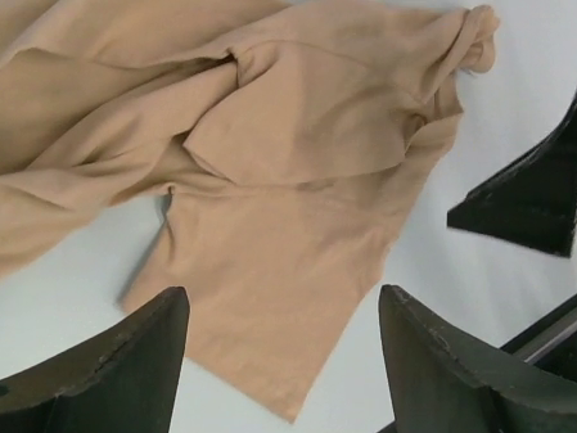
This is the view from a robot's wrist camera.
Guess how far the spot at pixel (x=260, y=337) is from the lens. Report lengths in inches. 16 in
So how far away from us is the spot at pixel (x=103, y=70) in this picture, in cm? 34 cm
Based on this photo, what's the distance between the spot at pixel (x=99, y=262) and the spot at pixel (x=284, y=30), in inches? 9 in
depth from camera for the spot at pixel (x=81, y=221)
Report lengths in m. 0.34 m
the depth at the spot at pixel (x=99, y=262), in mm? 344 mm
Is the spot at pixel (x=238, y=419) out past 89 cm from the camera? Nope
